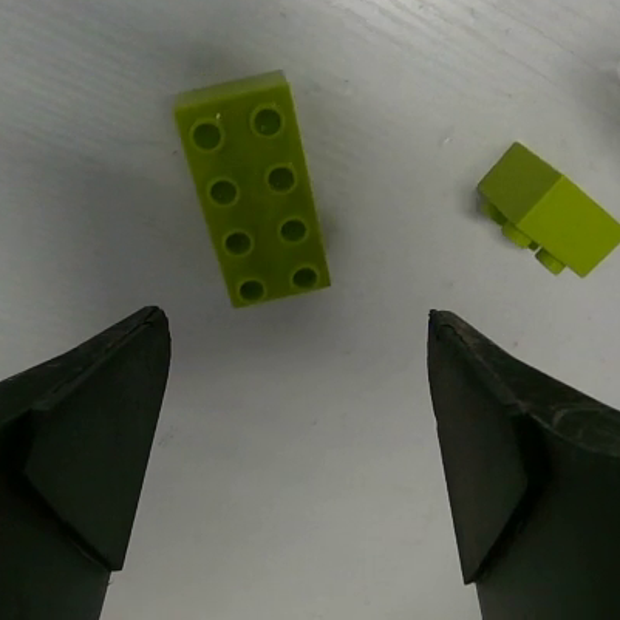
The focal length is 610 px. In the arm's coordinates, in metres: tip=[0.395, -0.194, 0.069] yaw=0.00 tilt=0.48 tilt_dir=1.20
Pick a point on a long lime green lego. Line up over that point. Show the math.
Long lime green lego: pixel (254, 187)
Going straight down, the gripper lands at: (279, 263)
Offset right in the picture ≈ -0.007 m
Offset up in the picture ≈ 0.024 m
Picture right, in the arm's axes = (cos(yaw), sin(yaw)) = (cos(0.00), sin(0.00)) = (1.000, 0.000)
Picture up, in the arm's axes = (-sin(yaw), cos(yaw)) = (0.000, 1.000)
Move = offset right × picture right + offset up × picture up = -0.007 × (1.000, 0.000) + 0.024 × (0.000, 1.000) = (-0.007, 0.024) m
New position = tip + move = (0.395, -0.194) + (-0.007, 0.024) = (0.388, -0.170) m
Distance to move = √((-0.007)² + 0.024²) = 0.025 m
Lined up before the move (within 0.02 m)? 0.025 ≥ 0.02, so no
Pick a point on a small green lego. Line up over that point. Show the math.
Small green lego: pixel (549, 209)
Going straight down, the gripper lands at: (279, 263)
Offset right in the picture ≈ 0.075 m
Offset up in the picture ≈ 0.017 m
Picture right, in the arm's axes = (cos(yaw), sin(yaw)) = (cos(0.00), sin(0.00)) = (1.000, 0.000)
Picture up, in the arm's axes = (-sin(yaw), cos(yaw)) = (0.000, 1.000)
Move = offset right × picture right + offset up × picture up = 0.075 × (1.000, 0.000) + 0.017 × (0.000, 1.000) = (0.075, 0.017) m
New position = tip + move = (0.395, -0.194) + (0.075, 0.017) = (0.470, -0.177) m
Distance to move = √(0.075² + 0.017²) = 0.077 m
Lined up before the move (within 0.02 m)? 0.077 ≥ 0.02, so no
